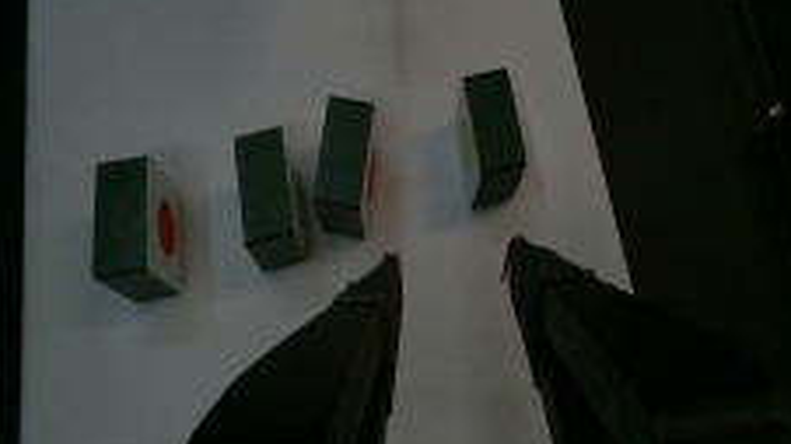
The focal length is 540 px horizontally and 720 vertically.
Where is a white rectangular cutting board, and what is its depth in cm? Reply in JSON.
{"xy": [180, 12], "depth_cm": 25.1}
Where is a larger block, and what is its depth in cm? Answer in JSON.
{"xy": [138, 215], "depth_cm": 18.9}
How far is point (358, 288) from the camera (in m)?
0.114
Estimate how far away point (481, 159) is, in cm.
20.1
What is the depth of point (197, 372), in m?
0.207
